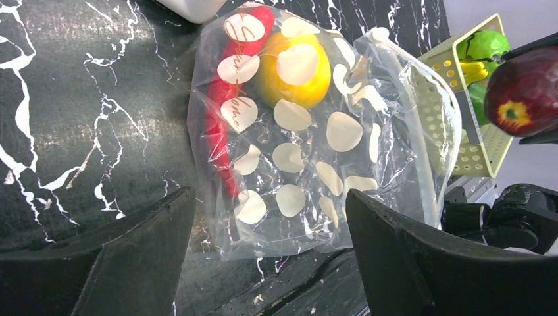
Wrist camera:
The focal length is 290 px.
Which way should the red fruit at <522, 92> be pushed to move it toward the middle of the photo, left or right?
left
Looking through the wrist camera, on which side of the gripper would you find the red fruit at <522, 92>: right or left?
right
